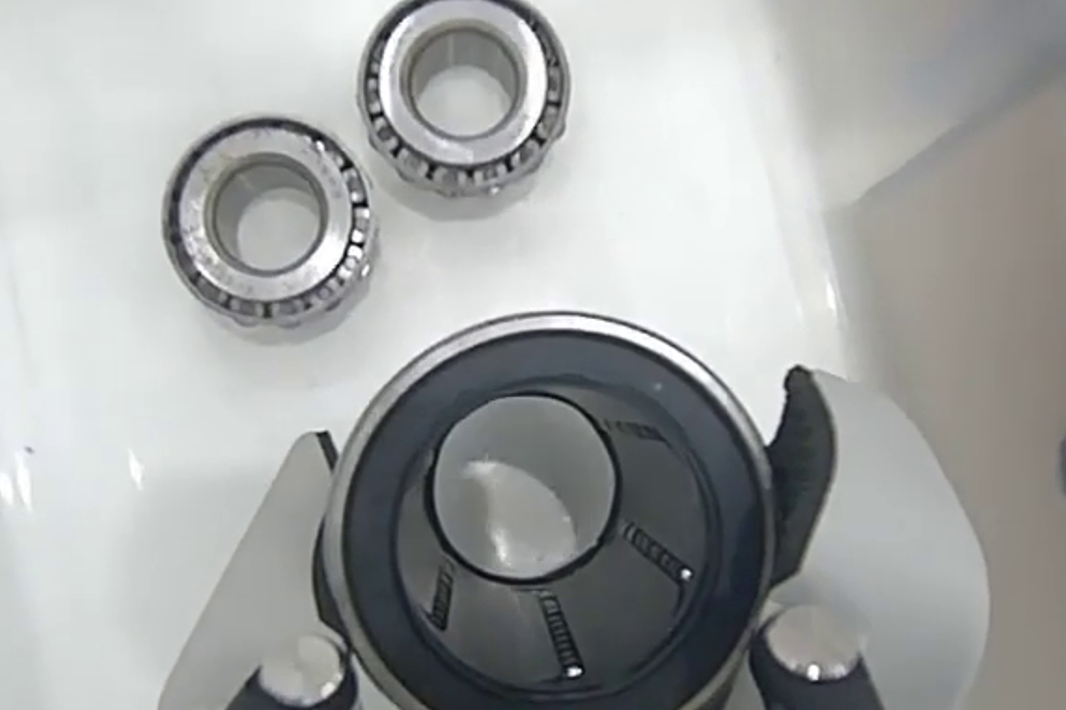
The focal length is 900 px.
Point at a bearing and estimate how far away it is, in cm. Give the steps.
Position in the image: (461, 86)
Opposite edges: (360, 90), (569, 90)
Size in the image = 569 - 360 = 209 px
True size: about 3.8 cm
Depth = focal length * true size / size in the image = 900 * 3.8 / 209 = 16.4 cm
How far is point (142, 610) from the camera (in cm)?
17.2
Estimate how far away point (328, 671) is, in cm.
8.8
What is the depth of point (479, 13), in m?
0.160
